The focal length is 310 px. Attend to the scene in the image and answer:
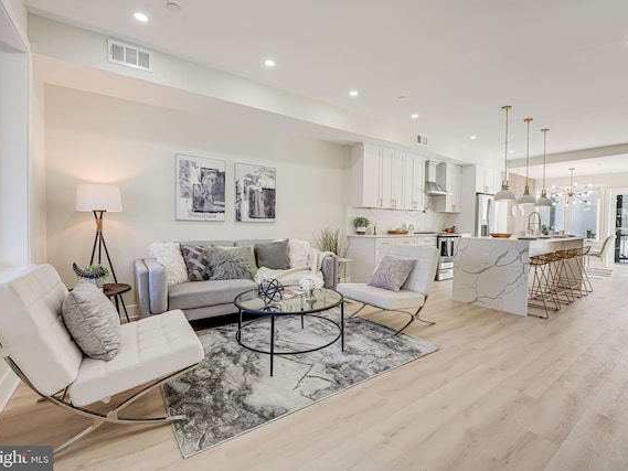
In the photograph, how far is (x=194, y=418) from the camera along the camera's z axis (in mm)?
1914

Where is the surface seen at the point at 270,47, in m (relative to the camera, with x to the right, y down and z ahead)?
(-0.41, -1.81, 3.05)

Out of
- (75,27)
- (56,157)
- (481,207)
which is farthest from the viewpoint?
(481,207)

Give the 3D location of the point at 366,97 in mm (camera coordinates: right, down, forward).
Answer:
(718, -1841, 4159)

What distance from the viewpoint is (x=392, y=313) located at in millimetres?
3907

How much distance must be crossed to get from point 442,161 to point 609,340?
4521 millimetres

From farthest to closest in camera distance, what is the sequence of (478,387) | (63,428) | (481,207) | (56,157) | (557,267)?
(481,207), (557,267), (56,157), (478,387), (63,428)

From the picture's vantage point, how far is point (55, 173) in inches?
136

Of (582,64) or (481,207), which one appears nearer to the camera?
(582,64)

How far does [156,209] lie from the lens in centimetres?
400

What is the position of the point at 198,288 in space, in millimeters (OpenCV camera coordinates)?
(-1202, 555, 3357)

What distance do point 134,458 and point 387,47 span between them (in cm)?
356

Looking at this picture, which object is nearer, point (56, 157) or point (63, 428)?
point (63, 428)

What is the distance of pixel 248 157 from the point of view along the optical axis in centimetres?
463

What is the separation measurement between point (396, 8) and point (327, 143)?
123 inches

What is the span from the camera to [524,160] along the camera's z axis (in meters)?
7.29

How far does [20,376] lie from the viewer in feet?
4.85

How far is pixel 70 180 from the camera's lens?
3516 millimetres

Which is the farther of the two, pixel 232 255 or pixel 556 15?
pixel 232 255

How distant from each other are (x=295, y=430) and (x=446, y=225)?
659cm

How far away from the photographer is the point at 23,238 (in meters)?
2.54

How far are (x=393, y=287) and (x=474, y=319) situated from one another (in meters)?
1.23

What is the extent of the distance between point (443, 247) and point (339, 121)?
357cm
